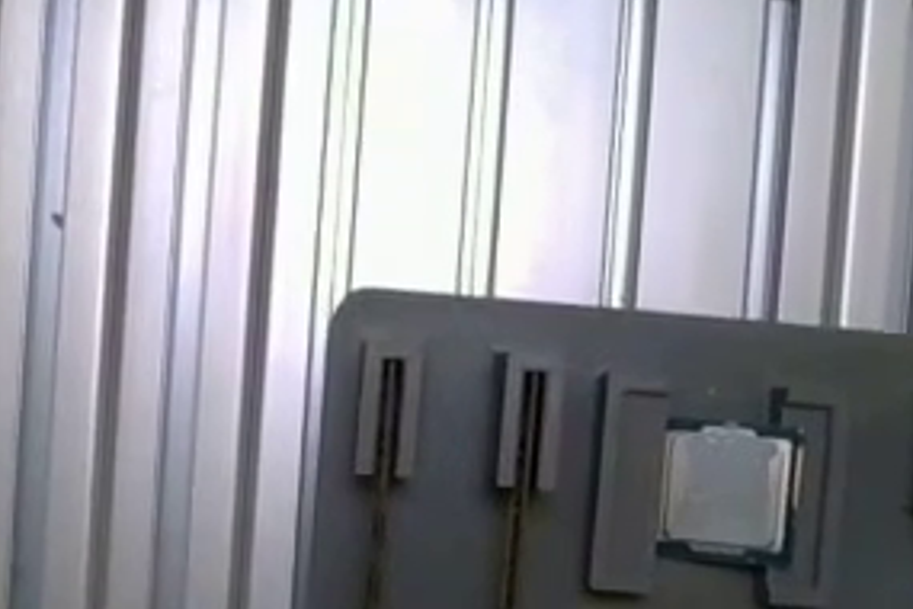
the processor chip at (728, 475) depth (from camera): 13.0 inches
the processor chip at (728, 475) aperture needed: 1.3 inches
